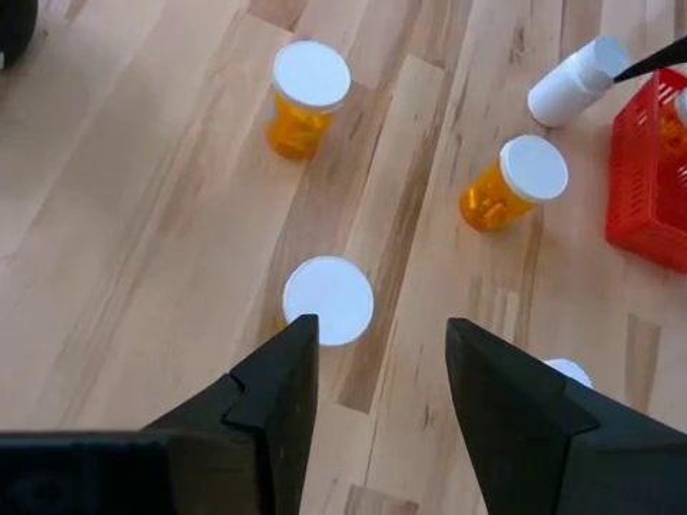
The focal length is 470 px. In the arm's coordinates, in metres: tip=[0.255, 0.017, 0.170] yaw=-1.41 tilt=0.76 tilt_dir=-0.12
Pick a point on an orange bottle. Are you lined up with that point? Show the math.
Orange bottle: at (331, 299)
Where the gripper would land if lowered straight down: (288, 404)
Gap right in the picture ≈ 0.010 m
Gap up in the picture ≈ 0.044 m
Picture right, in the arm's axes = (cos(yaw), sin(yaw)) = (cos(-1.41), sin(-1.41)) = (0.160, -0.987)
Picture up, in the arm's axes = (-sin(yaw), cos(yaw)) = (0.987, 0.160)
Move = gap right · picture right + gap up · picture up = 0.010 · (0.160, -0.987) + 0.044 · (0.987, 0.160) = (0.045, -0.003) m
Target = tip + move = (0.255, 0.017) + (0.045, -0.003) = (0.300, 0.014) m
Distance to move = √(0.045² + (-0.003)²) = 0.045 m
Lined up (within 0.02 m)? 0.045 ≥ 0.02, so no
